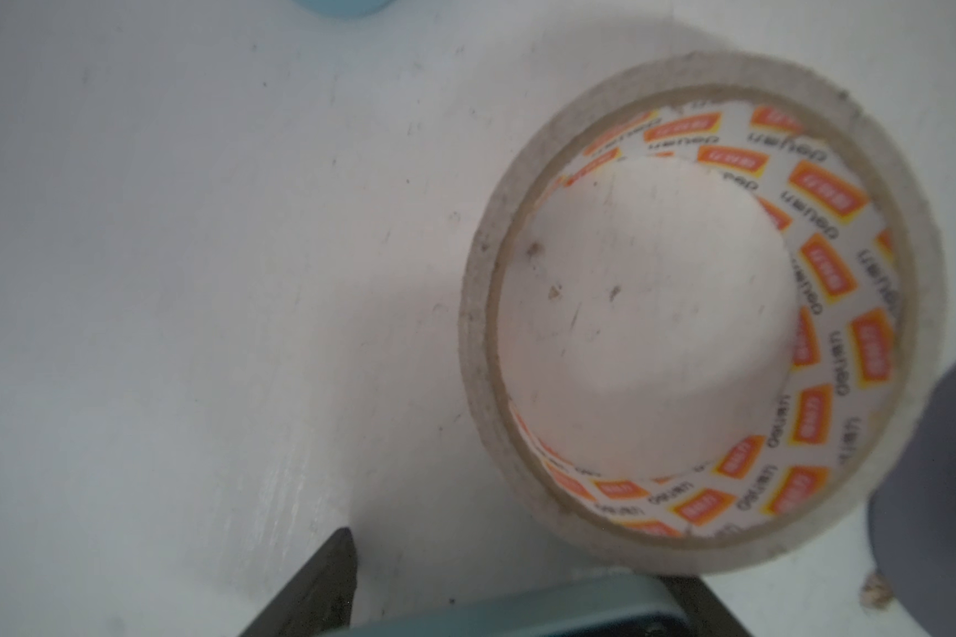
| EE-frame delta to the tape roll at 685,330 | right by 5.2 centimeters; up by 4.7 centimeters; forward by 2.2 centimeters |
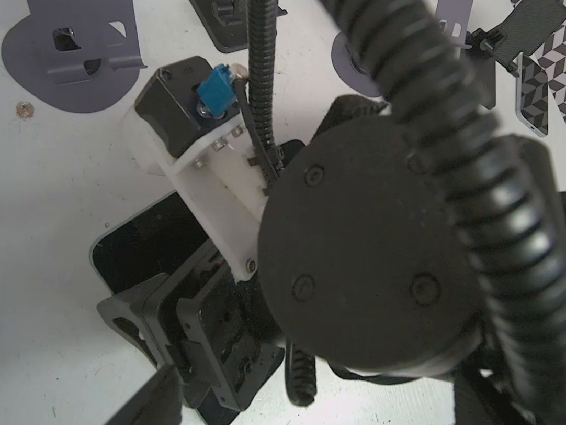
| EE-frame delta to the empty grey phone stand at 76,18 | left by 14.5 centimeters; up by 7.4 centimeters; forward by 18.0 centimeters |
